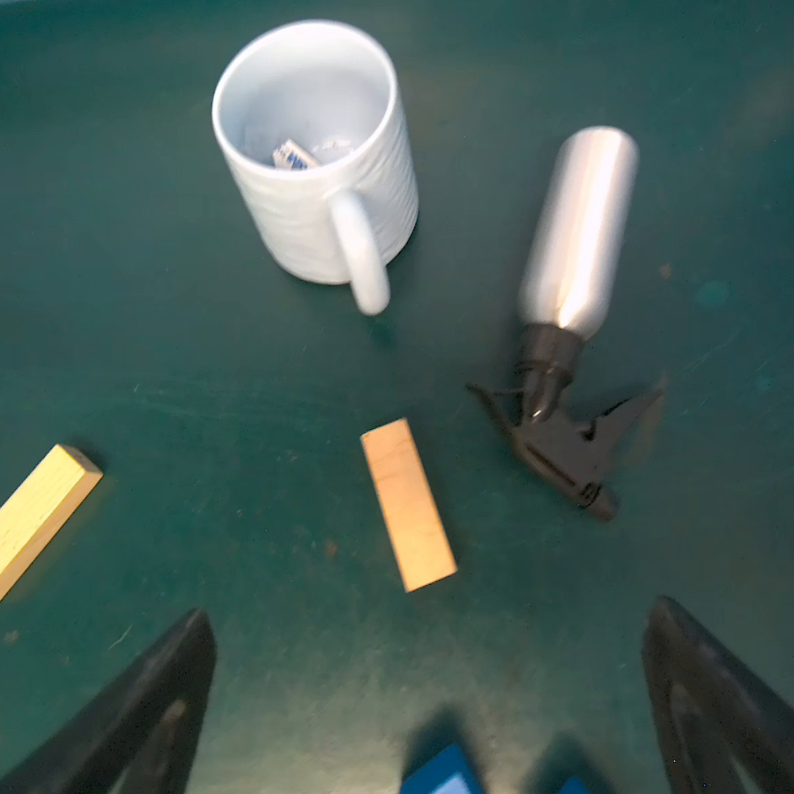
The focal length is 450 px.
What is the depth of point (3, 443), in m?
0.263
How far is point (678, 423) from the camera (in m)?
0.244
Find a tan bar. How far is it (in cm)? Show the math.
Pixel: (408, 505)
Edges: (382, 513), (432, 496)
Span in the image = sqrt((432 - 382)**2 + (513 - 496)**2) = 53 px
Real span ~ 2.6 cm
Depth = focal length * real span / span in the image = 450 * 2.6 / 53 = 22.1 cm
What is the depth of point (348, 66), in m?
0.241
